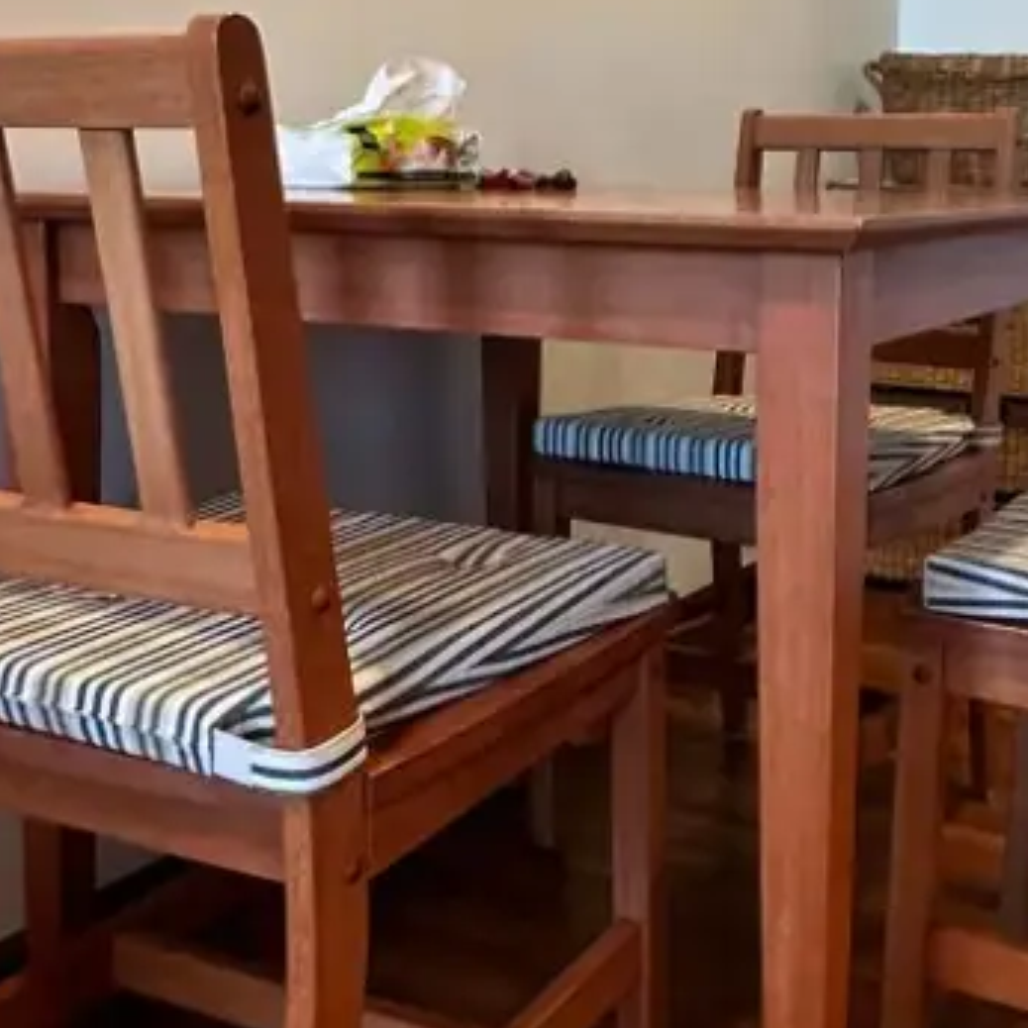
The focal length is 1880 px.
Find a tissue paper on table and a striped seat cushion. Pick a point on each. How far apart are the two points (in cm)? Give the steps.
Tissue paper on table: pixel (384, 132), depth ≈ 160.7 cm
Striped seat cushion: pixel (221, 669), depth ≈ 111.5 cm
Difference in the image plane ≈ 38.4 cm
Depth difference = 160.7 - 111.5 = 49.2 cm
Straight-line distance = √(difference in the image plane² + depth difference²) = √(38.4² + 49.2²) = 62.4 cm
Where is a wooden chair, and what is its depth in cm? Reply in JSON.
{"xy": [170, 672], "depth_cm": 111.2}
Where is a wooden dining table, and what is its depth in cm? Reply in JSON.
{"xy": [803, 485], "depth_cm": 115.1}
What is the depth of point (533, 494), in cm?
195.7
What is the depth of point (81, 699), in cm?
110.1
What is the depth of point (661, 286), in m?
1.198
